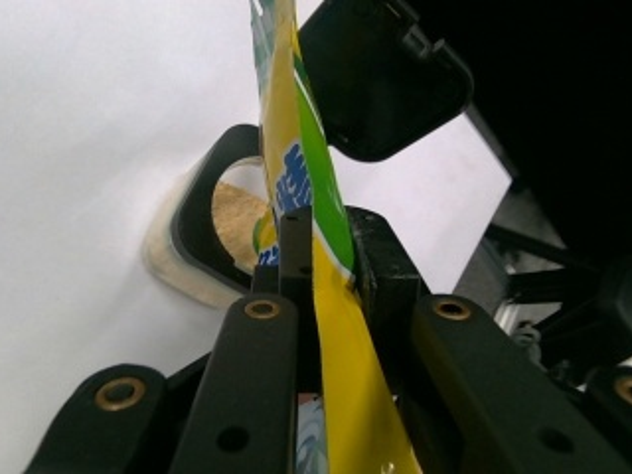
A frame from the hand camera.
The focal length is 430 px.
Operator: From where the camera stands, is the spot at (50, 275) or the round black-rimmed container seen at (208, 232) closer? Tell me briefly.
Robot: The round black-rimmed container seen at (208, 232) is in front.
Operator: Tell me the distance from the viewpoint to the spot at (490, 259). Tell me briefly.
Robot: 1486 millimetres.
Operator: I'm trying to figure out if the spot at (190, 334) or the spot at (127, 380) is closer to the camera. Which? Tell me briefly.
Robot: It's the spot at (127, 380).
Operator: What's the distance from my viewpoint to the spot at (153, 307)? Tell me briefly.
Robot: Maybe 242 millimetres.
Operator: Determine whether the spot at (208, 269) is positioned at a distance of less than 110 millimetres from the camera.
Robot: No
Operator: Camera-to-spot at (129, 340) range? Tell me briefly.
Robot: Around 232 millimetres.
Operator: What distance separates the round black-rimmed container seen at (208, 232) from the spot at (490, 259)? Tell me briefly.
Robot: ~1450 millimetres
